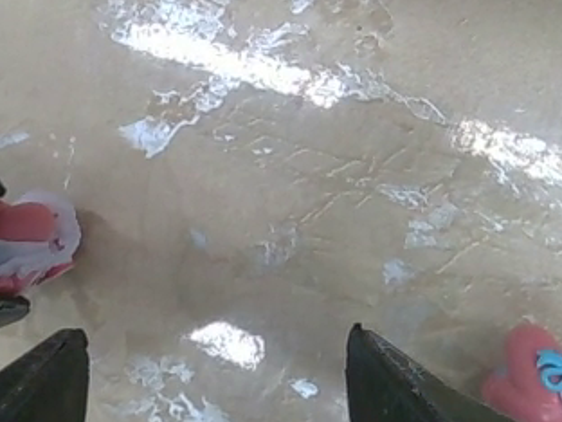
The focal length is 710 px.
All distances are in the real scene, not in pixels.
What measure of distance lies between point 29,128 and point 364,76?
0.145 m

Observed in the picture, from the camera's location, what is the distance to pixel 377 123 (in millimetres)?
261

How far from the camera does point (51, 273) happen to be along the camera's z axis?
251 mm

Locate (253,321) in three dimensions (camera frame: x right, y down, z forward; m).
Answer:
(-0.011, 0.042, 0.268)

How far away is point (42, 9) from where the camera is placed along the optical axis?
0.305 meters

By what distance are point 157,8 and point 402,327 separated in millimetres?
158

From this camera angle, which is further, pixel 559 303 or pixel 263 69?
pixel 263 69

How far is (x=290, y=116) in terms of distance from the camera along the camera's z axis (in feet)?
0.885

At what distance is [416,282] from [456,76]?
7.2cm

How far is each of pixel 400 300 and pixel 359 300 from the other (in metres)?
0.015

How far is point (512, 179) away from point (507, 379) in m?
0.076

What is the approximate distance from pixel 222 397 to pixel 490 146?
5.27 inches

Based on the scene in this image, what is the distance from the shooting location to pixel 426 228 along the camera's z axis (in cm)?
25.3

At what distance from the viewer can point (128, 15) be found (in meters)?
0.293

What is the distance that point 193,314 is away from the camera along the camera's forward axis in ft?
0.903

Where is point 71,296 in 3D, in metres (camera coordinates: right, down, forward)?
(-0.089, 0.036, 0.291)

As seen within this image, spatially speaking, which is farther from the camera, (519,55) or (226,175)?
(226,175)

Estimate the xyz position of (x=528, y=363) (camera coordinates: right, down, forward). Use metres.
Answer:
(0.066, 0.041, 0.194)

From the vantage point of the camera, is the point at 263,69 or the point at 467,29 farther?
the point at 263,69

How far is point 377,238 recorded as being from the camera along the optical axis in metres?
0.258

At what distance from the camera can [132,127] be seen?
0.946ft

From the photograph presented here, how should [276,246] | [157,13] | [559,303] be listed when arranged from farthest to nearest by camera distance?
[157,13], [276,246], [559,303]

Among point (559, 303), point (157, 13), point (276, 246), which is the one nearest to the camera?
point (559, 303)
